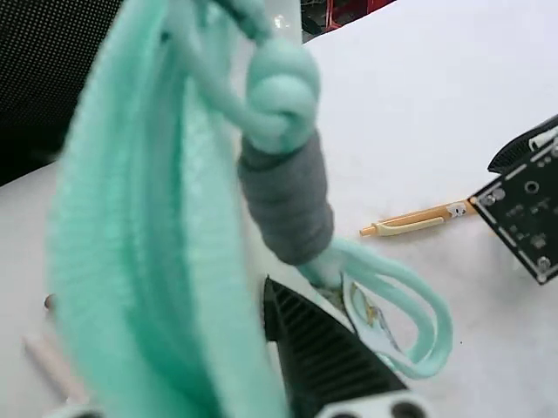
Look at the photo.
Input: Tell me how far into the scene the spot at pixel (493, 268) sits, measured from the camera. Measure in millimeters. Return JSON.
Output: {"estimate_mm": 259}
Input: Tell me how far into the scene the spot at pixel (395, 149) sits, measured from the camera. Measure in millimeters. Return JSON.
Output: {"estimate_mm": 329}
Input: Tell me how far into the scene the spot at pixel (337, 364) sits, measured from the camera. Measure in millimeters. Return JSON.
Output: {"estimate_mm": 117}
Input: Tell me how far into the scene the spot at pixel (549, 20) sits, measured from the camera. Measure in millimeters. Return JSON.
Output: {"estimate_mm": 387}
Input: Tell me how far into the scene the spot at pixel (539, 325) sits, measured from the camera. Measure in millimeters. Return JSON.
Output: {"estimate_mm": 236}
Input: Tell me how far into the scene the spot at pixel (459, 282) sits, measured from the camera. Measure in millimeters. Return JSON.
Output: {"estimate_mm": 259}
